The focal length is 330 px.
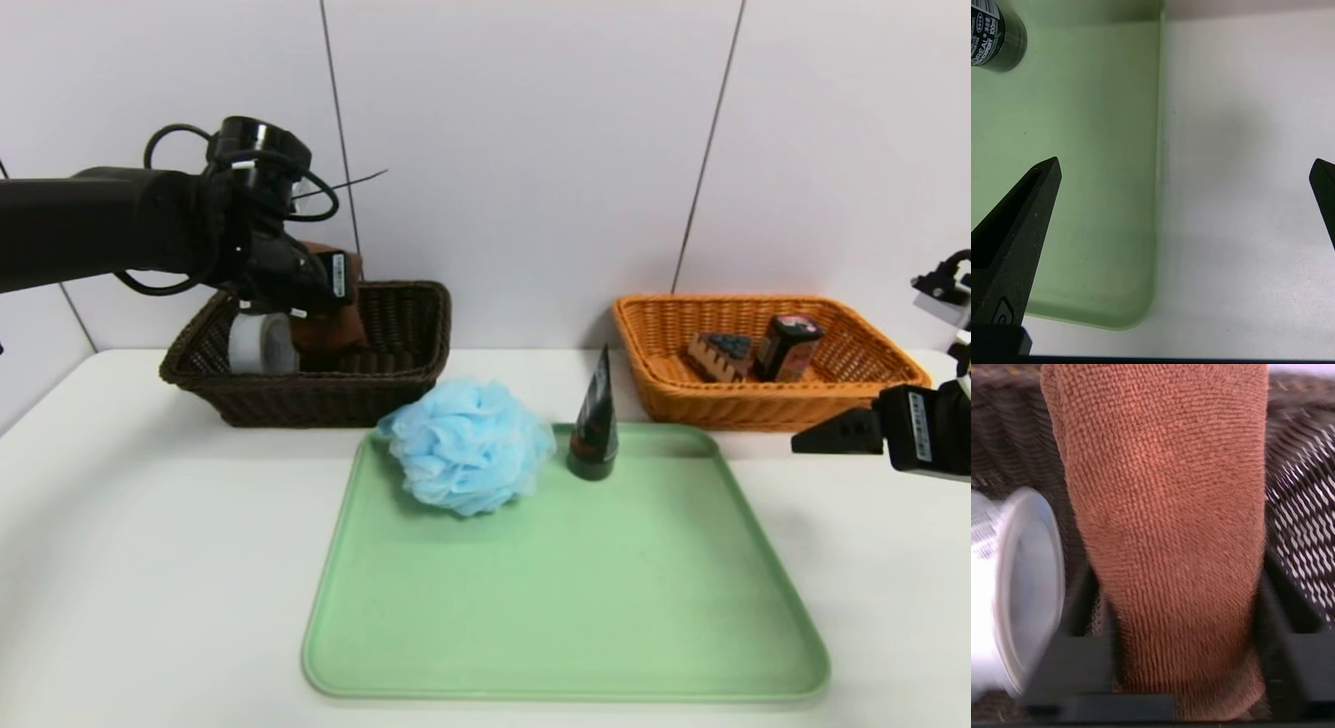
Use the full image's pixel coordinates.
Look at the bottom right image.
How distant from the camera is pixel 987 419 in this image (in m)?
0.18

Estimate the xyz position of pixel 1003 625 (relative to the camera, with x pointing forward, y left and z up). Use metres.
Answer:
(0.128, 0.059, -0.031)

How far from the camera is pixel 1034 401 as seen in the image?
6.66 inches

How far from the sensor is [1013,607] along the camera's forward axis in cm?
15.6

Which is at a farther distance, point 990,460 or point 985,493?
point 985,493

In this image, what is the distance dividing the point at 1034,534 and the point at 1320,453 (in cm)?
18.8

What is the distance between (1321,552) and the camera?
224 millimetres

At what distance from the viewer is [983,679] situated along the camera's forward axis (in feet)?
0.45

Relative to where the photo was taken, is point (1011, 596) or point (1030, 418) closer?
point (1011, 596)

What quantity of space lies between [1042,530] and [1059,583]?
0.115 ft

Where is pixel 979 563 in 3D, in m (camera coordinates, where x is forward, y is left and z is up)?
(0.129, 0.070, -0.007)

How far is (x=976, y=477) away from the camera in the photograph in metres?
0.24

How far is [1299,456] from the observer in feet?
0.75

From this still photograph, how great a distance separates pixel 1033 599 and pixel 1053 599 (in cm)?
1.5

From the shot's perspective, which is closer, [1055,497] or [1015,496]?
[1015,496]

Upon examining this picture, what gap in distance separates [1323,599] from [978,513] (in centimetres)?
21.6

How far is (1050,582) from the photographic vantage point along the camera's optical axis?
18.6cm
